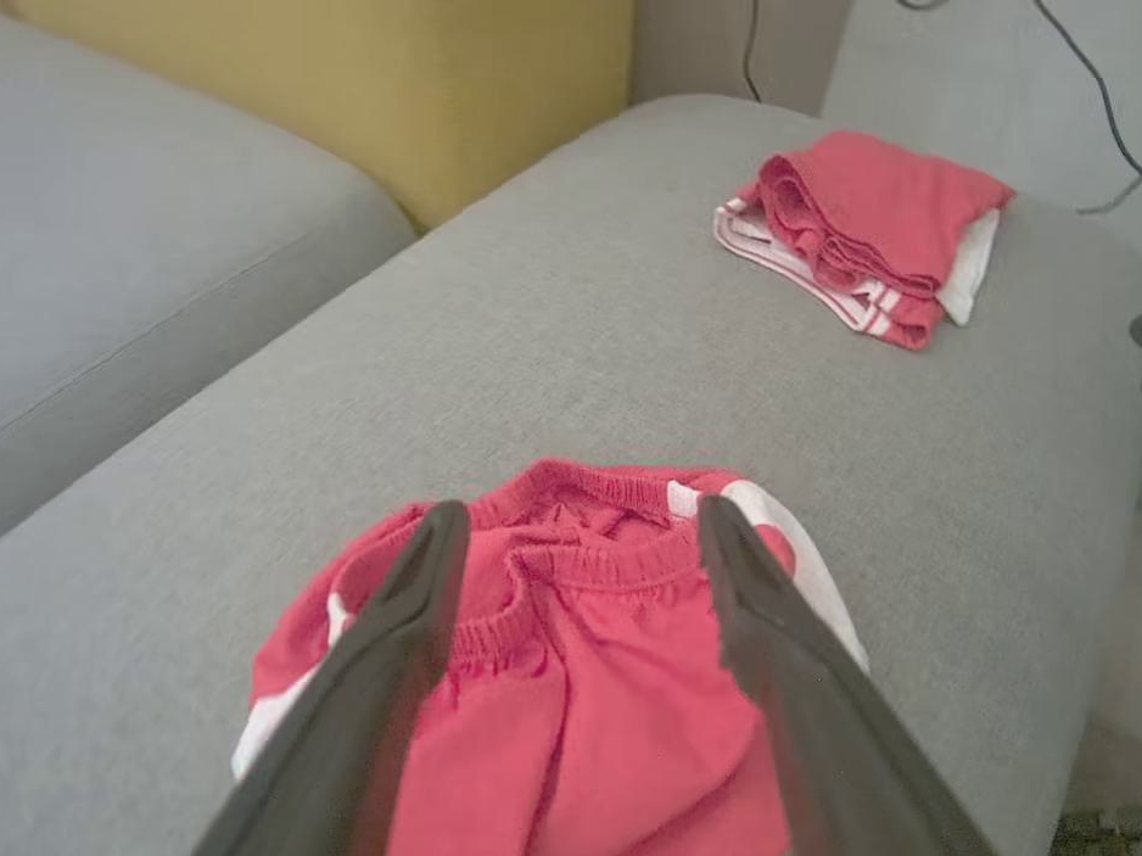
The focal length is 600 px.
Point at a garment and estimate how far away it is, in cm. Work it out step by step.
Pixel: (863, 217)
Edges: (745, 190), (983, 274)
Apparent span = √((983 − 745)² + (274 − 190)²) = 252 px
Real span ≈ 17.8 cm
Distance = focal length × real span / apparent span = 600 × 17.8 / 252 = 42.4 cm
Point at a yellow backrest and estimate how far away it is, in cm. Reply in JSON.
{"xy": [436, 89], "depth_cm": 53.6}
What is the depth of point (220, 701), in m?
0.249
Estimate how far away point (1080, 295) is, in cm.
42.7
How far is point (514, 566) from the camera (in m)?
0.221
